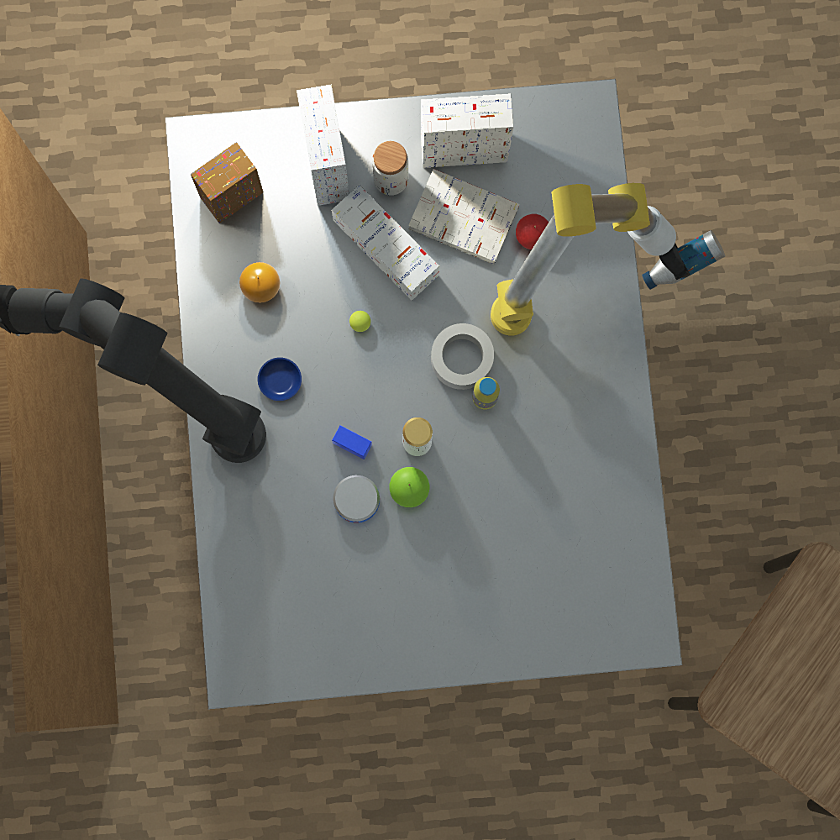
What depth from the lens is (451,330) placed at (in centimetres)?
328.6

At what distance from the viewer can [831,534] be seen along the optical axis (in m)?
4.08

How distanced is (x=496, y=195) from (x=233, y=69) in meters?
1.15

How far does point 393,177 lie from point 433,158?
11.2cm

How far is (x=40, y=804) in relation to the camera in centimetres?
397.5

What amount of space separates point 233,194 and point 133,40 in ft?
3.79

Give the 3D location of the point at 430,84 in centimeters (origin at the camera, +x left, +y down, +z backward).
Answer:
(-2.5, -79.8, -423.9)

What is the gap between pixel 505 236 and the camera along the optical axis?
3.34m

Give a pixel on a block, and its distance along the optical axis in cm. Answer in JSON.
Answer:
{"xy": [352, 442], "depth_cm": 326.0}

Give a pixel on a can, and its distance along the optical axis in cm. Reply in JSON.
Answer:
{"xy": [417, 436], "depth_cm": 316.8}

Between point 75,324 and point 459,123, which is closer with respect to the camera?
point 75,324

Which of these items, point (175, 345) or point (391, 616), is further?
point (175, 345)

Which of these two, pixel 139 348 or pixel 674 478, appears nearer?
pixel 139 348

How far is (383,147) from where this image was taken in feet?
10.63

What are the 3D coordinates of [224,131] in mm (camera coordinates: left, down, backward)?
(372, -549, -3392)

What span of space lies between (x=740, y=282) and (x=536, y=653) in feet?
4.29

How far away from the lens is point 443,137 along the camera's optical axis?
3206 mm

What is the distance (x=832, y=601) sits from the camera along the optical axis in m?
3.60

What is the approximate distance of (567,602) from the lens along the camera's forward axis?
10.688 ft
